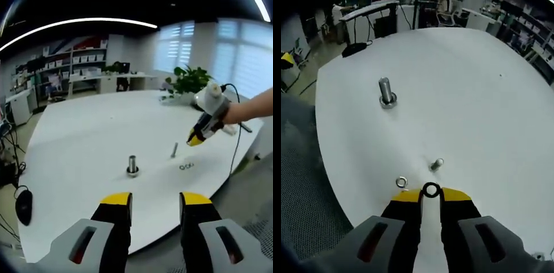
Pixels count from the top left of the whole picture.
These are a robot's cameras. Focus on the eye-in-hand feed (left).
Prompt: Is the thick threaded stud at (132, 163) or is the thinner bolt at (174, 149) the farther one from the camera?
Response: thinner bolt

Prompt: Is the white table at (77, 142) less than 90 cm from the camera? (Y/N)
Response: Y

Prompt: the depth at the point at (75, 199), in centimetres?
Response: 26.6

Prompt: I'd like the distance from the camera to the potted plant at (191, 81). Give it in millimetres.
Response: 815

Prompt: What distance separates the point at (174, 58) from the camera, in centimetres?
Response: 288.6

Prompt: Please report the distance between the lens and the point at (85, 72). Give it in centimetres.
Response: 419.0

